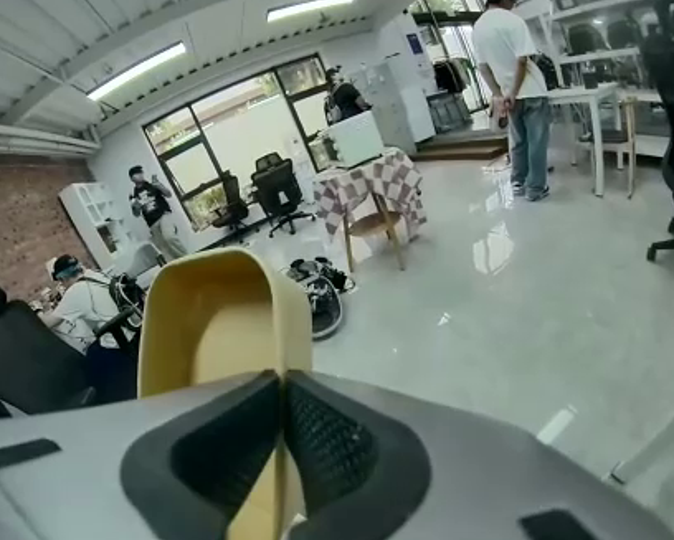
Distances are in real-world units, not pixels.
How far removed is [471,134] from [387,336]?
4.041 meters

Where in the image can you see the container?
(218, 334)

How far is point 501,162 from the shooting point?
2.759 meters

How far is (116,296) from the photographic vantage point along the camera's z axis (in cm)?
123.4

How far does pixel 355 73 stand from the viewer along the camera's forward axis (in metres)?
3.628

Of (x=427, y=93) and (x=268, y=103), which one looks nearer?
(x=268, y=103)

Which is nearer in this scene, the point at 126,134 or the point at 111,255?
the point at 111,255

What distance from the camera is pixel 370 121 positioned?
4.275ft

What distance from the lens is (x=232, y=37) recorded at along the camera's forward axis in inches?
97.46

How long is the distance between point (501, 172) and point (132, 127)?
5357mm

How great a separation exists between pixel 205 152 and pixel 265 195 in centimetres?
200.2

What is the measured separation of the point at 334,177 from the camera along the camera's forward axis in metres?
1.398

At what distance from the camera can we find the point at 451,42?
474.4 cm

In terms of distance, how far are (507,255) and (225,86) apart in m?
4.704

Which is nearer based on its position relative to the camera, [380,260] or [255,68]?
[380,260]

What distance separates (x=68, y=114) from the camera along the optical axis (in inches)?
68.20

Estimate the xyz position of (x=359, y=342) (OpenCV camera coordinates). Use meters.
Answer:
(0.118, 0.368, 1.271)

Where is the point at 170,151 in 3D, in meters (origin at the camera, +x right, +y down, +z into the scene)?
(-2.848, -2.089, 3.423)
